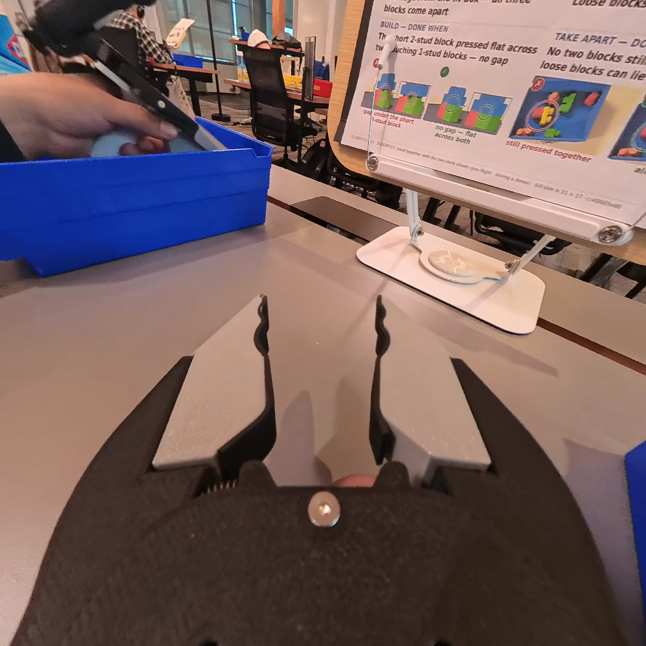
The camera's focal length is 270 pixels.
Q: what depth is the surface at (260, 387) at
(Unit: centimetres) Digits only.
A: 8.0
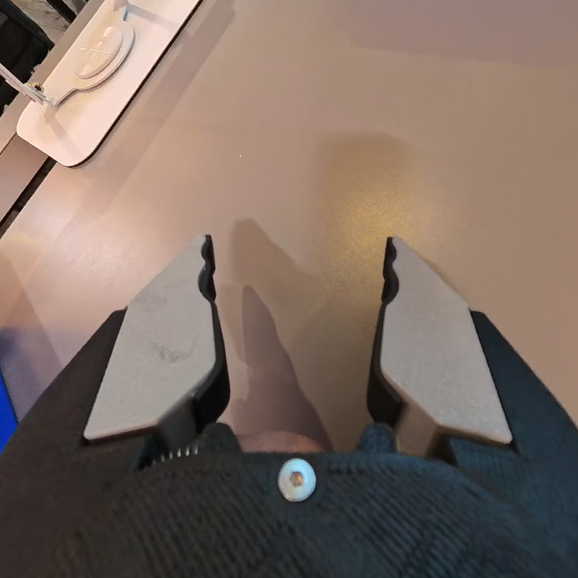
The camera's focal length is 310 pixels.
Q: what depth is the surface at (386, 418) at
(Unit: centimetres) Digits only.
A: 7.5
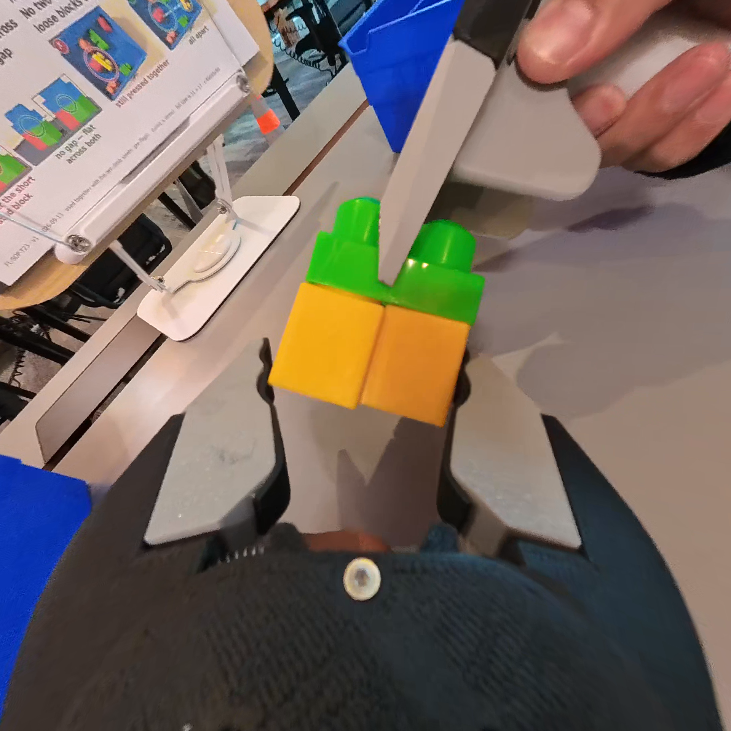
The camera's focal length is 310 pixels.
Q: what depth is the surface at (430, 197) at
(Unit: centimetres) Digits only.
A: 9.5
